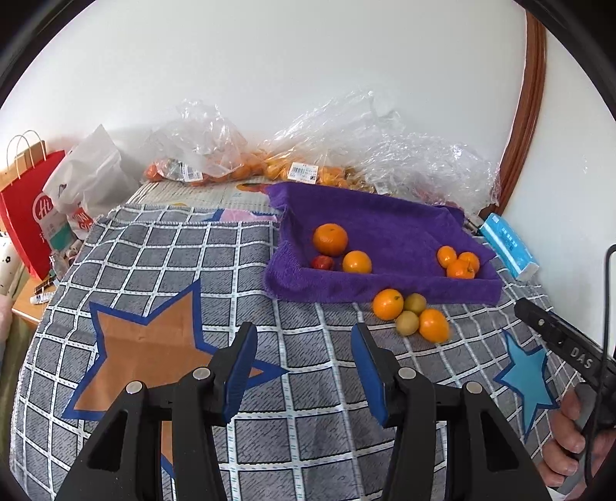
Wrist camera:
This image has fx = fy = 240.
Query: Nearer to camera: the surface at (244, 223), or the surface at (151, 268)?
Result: surface at (151, 268)
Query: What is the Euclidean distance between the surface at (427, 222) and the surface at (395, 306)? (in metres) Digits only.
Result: 0.272
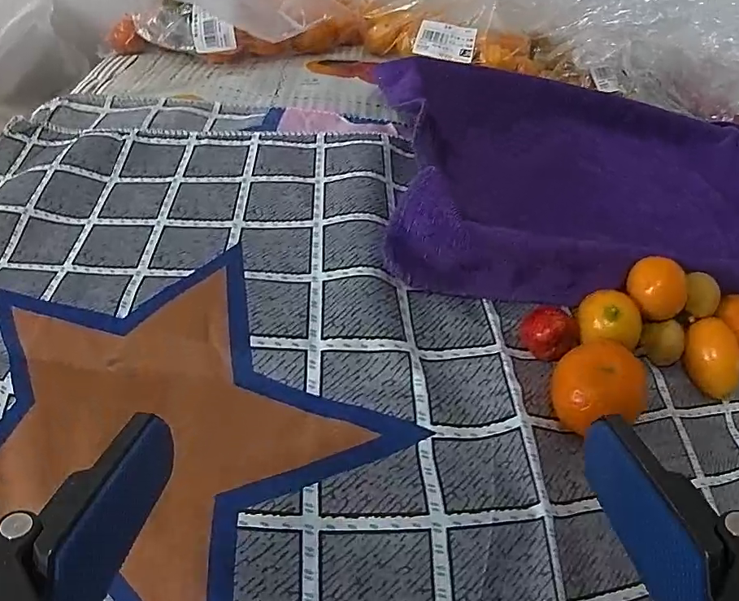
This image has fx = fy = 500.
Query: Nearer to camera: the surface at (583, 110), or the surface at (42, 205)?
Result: surface at (42, 205)
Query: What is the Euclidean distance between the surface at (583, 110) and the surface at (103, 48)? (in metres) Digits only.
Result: 0.435
